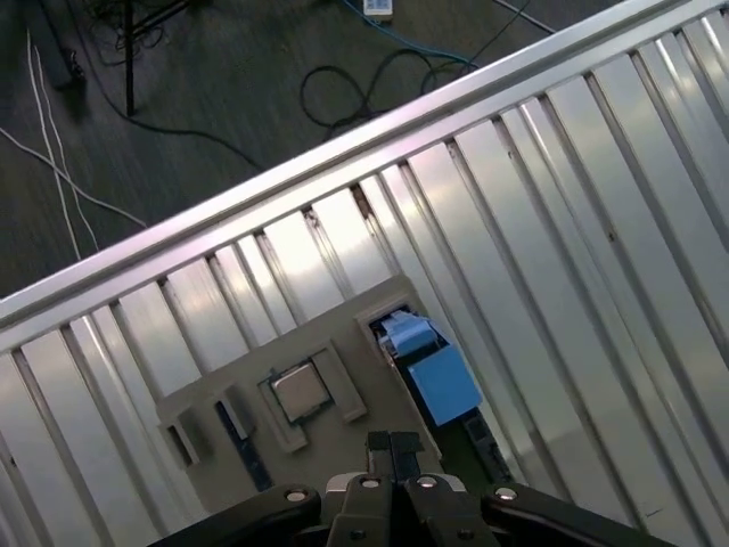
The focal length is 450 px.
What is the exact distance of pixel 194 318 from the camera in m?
0.336

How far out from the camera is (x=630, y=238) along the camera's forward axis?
343 mm

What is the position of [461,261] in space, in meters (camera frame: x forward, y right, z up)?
(0.341, 0.075, 0.013)

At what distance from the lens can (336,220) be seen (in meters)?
0.340

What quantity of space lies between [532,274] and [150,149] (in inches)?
44.60

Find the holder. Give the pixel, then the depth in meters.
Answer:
(332,331), 0.327 meters

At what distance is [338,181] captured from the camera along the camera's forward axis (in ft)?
1.115

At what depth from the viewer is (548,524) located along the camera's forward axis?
0.323 feet

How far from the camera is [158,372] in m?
0.334

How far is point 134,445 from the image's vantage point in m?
0.332

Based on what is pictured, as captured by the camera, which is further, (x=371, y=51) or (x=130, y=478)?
(x=371, y=51)

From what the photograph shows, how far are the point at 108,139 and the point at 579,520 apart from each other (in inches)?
53.59

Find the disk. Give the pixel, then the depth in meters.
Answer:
[427, 367], 0.178 meters

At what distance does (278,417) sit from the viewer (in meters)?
0.317

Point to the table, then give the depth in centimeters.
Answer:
[547,228], 34.3 centimeters

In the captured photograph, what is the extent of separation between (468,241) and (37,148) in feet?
4.242

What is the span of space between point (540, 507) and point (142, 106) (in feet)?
4.401

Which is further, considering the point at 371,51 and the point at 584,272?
the point at 371,51

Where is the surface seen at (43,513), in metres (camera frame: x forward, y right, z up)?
(0.329, -0.234, -0.173)

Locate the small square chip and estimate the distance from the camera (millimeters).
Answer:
[299, 391], 316 millimeters
